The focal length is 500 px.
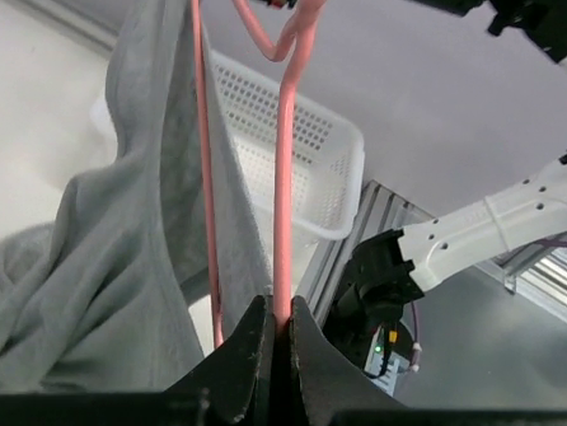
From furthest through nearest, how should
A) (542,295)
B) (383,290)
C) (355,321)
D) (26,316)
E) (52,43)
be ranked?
(542,295), (52,43), (355,321), (383,290), (26,316)

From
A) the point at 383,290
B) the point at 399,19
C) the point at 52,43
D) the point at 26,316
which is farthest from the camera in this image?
the point at 52,43

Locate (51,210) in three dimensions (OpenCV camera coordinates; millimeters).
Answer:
(-280, -3, 593)

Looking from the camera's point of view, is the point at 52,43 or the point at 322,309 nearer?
the point at 322,309

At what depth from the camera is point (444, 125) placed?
80.2cm

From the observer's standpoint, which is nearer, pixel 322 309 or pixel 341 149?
pixel 322 309

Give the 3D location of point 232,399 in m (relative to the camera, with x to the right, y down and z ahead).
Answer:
(-0.008, 0.028, 0.073)

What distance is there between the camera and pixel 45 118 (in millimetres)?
684

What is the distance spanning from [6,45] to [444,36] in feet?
2.10

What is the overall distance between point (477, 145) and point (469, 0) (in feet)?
1.72

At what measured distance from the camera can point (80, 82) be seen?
0.76 m

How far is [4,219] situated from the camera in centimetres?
56.0

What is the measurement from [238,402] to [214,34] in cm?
82.9

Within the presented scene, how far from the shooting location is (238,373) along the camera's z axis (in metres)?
0.09

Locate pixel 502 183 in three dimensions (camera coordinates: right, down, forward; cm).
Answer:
(36.2, -4.7, 82.7)

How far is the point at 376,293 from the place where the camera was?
57.2cm

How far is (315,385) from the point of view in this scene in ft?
0.26

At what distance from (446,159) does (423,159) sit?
0.04 metres

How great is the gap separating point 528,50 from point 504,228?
0.32 m

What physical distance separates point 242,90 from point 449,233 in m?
0.40

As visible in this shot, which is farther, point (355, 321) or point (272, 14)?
point (272, 14)

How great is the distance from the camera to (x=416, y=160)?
0.85m

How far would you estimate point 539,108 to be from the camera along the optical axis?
0.74m
